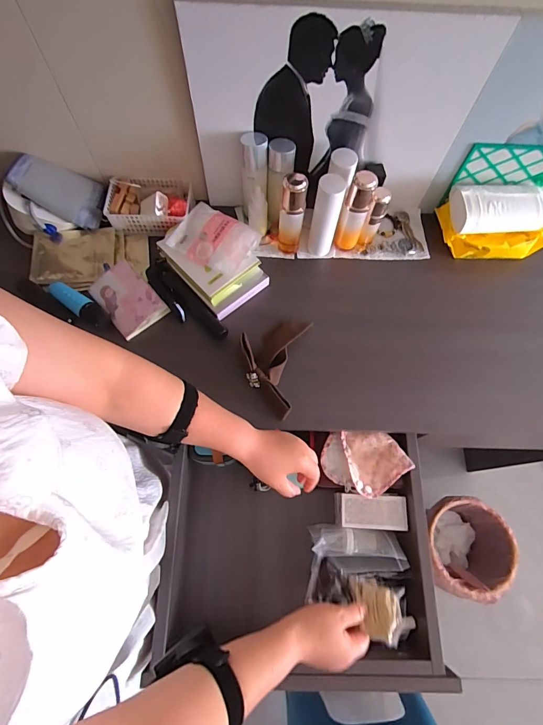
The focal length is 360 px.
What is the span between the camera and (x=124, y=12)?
1.578 ft

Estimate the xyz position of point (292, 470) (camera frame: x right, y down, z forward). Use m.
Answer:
(0.029, 0.148, 0.502)

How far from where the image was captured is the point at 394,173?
0.700m

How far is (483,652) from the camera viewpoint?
1229 mm

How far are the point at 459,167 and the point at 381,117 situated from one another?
192 millimetres

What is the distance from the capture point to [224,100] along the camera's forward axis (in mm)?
589

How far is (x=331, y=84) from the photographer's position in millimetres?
555

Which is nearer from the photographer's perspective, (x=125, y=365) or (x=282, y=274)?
(x=125, y=365)

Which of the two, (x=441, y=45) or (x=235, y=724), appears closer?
(x=235, y=724)

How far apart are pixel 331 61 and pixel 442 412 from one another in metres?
0.569

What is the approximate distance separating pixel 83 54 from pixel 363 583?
35.96 inches

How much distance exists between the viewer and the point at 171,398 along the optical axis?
0.432 metres

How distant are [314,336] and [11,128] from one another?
74.3cm

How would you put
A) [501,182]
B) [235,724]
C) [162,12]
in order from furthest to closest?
[501,182] > [162,12] > [235,724]

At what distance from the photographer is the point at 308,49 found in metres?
0.510

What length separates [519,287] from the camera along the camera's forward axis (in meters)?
0.722

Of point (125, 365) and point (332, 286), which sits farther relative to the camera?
point (332, 286)

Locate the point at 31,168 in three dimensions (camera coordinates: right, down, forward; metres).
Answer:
(-0.452, -0.366, 0.687)

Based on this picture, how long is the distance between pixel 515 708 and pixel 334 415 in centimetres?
130.4

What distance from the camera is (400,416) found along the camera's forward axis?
0.631 metres

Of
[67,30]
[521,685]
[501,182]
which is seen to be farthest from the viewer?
[521,685]

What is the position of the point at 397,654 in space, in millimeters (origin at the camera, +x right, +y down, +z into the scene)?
(189, 441, 550)

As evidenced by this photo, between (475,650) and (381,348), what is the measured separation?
1.251 m
